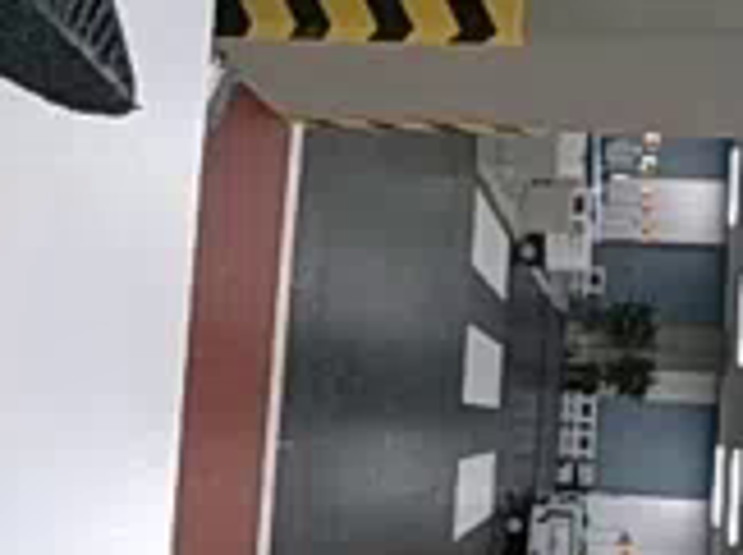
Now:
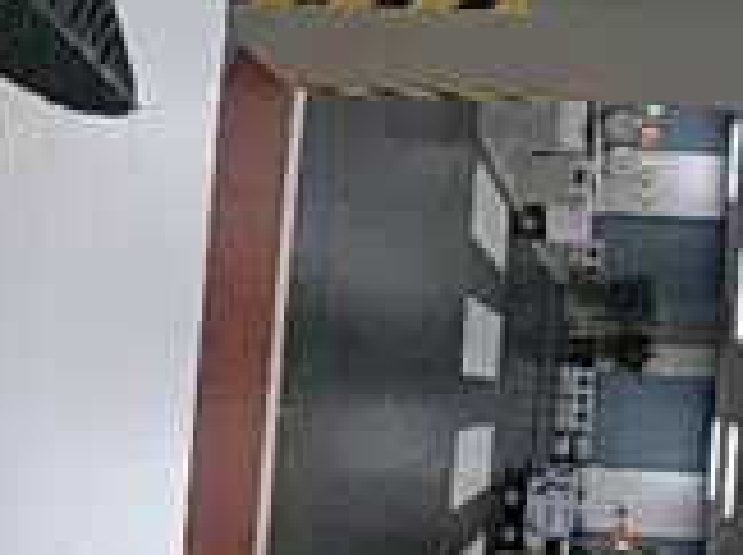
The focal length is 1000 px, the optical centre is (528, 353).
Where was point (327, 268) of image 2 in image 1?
[326, 298]
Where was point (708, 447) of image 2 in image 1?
[711, 473]
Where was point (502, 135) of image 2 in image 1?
[501, 165]
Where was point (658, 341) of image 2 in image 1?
[659, 368]
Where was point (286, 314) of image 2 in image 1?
[285, 345]
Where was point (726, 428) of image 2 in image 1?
[730, 454]
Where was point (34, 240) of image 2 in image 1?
[8, 297]
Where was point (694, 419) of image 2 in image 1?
[697, 445]
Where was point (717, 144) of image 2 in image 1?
[717, 170]
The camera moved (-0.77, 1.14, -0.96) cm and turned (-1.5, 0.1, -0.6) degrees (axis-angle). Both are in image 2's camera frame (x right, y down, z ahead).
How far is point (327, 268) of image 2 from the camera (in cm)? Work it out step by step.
Match in image 1: (326, 298)
Lens distortion: small
Corrected for the turn = (326, 298) rotated by (1.5, -0.1, 0.6) degrees = (325, 270)
Parallax in x = 325 - 327 = -2 px, too small to triangulate
Depth by eye ≈ 367.2 cm
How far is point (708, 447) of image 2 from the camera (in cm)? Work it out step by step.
Match in image 1: (711, 473)
Lens distortion: small
Corrected for the turn = (711, 473) rotated by (1.5, -0.1, 0.6) degrees = (708, 448)
Parallax in y = 448 - 447 = 1 px, too small to triangulate
Depth by eye ≈ 1005.0 cm
